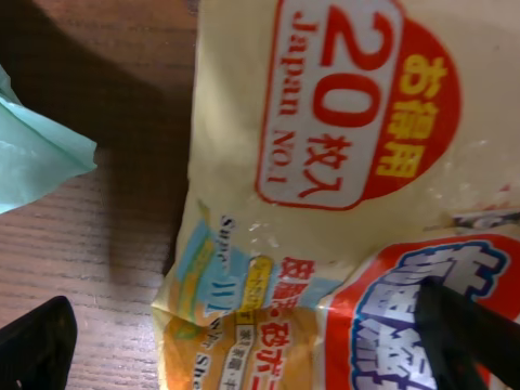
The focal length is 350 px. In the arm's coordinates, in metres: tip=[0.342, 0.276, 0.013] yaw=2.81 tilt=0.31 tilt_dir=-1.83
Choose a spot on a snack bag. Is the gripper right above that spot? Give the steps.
Snack bag: at (361, 221)
Where the gripper would land: (235, 322)
Error right in the picture ≈ 0.025 m
Error up in the picture ≈ 0.032 m
Picture right, in the arm's axes = (cos(yaw), sin(yaw)) = (cos(2.81), sin(2.81)) = (-0.946, 0.326)
Picture up, in the arm's axes = (-sin(yaw), cos(yaw)) = (-0.326, -0.946)
Move = error right × picture right + error up × picture up = 0.025 × (-0.946, 0.326) + 0.032 × (-0.326, -0.946) = (-0.034, -0.022) m
New position = tip + move = (0.342, 0.276) + (-0.034, -0.022) = (0.308, 0.254) m
Length of the move = √((-0.034)² + (-0.022)²) = 0.040 m
Lined up (within 0.02 m)? 0.040 ≥ 0.02, so no
